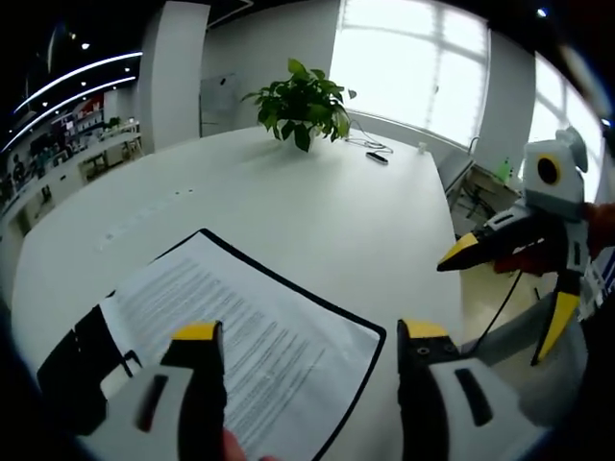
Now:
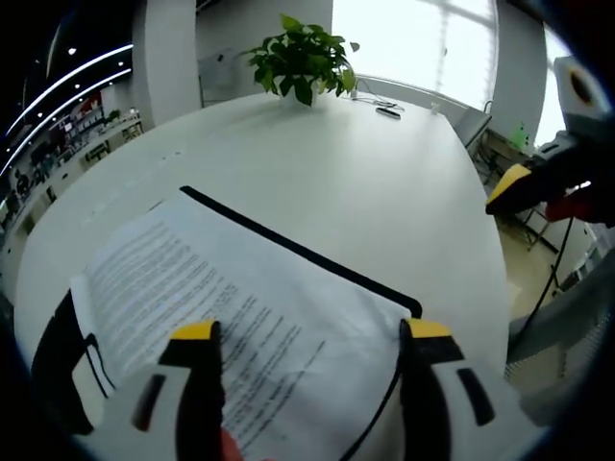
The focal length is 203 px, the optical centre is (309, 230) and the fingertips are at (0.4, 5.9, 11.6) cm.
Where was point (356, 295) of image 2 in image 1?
[341, 325]
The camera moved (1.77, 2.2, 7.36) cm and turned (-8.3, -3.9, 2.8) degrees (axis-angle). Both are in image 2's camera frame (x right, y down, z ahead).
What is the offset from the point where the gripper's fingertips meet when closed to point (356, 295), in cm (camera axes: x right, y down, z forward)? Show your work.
Match in image 1: (341, 325)
Lens distortion: small
With the camera's turn undone = (341, 325) rotated by (8.3, 3.9, -2.8) degrees = (357, 290)
Parallax in y = 290 − 295 = -5 px, too small to triangulate
Estimated depth ≈ 13.4 cm
Right of the camera ≈ 3.2 cm
Down from the camera ≈ 4.5 cm
Offset = (right, down, depth) − fingertips = (3.2, 4.5, 13.4) − (0.4, 5.9, 11.6) = (2.8, -1.4, 1.8) cm
Would the fingertips close on that exact spot? no
